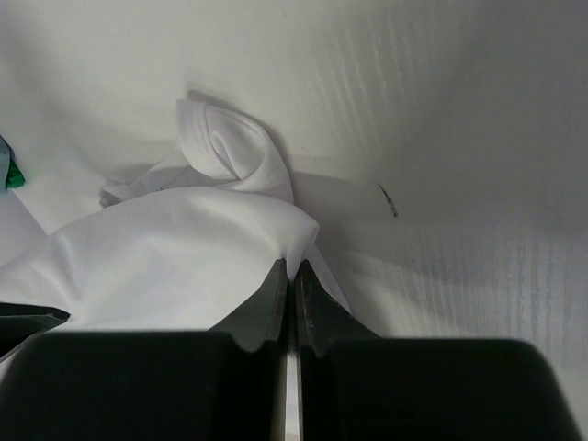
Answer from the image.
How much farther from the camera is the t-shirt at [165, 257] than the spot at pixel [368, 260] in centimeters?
6.5 centimeters.
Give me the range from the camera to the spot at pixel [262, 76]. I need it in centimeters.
12.1 centimeters.
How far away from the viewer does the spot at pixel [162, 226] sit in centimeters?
19.7 centimeters.
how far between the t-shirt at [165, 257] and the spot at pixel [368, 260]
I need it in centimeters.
12.2 centimeters.
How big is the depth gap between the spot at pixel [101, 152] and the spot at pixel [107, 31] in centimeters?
9.5 centimeters.
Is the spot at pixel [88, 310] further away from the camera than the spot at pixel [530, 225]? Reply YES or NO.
YES.
